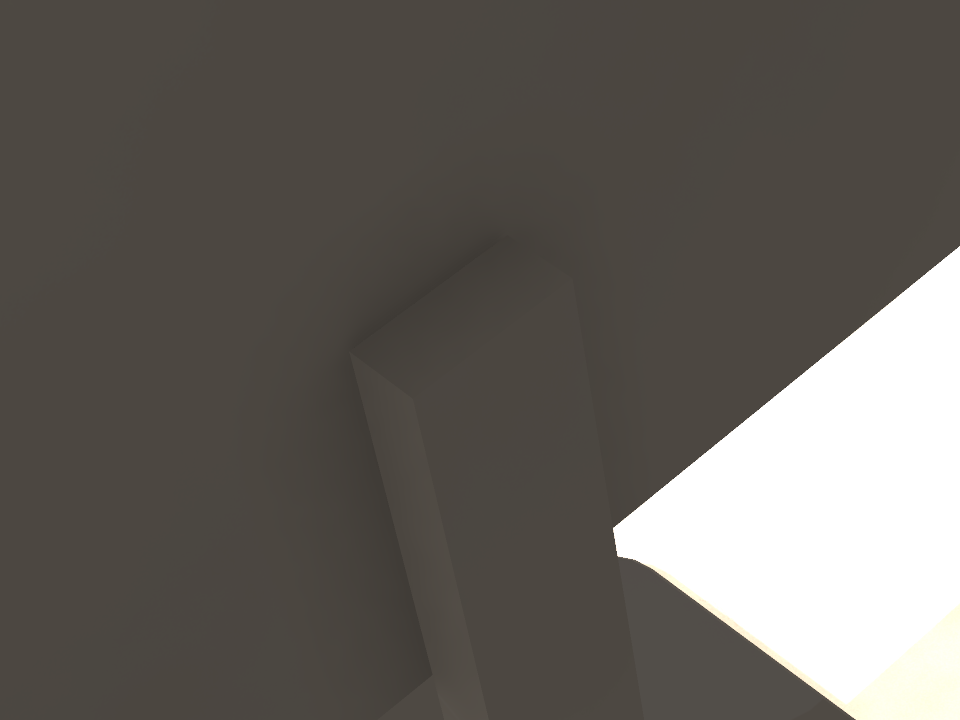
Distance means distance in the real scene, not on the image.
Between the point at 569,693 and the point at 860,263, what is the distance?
166mm

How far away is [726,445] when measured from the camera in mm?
987

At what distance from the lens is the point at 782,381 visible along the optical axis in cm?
81.2

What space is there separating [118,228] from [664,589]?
397 millimetres

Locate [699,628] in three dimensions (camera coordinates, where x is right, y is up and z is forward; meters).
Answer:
(0.078, -0.096, 0.917)

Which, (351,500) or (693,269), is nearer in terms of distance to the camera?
(351,500)

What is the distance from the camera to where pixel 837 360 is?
1.009 meters

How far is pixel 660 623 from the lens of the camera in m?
0.921

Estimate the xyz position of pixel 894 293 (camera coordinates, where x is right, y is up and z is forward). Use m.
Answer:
(0.134, 0.022, 0.833)

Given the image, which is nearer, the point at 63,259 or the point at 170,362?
the point at 63,259

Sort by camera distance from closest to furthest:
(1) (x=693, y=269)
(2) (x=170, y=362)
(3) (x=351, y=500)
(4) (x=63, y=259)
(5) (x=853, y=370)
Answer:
(4) (x=63, y=259) < (2) (x=170, y=362) < (3) (x=351, y=500) < (1) (x=693, y=269) < (5) (x=853, y=370)

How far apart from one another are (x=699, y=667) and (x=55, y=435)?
364mm

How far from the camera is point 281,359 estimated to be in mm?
641

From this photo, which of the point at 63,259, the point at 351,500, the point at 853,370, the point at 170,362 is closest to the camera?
the point at 63,259

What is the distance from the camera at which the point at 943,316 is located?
1017 mm

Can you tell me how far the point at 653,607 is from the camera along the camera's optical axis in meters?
0.926

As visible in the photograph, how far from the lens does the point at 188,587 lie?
0.660m

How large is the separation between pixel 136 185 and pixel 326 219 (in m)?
0.063

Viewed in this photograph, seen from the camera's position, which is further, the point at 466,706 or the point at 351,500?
the point at 466,706

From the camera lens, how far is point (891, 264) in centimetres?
82.2

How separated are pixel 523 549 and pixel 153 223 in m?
0.170

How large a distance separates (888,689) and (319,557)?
0.286 meters

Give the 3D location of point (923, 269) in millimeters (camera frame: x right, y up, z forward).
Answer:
(144, 29, 838)
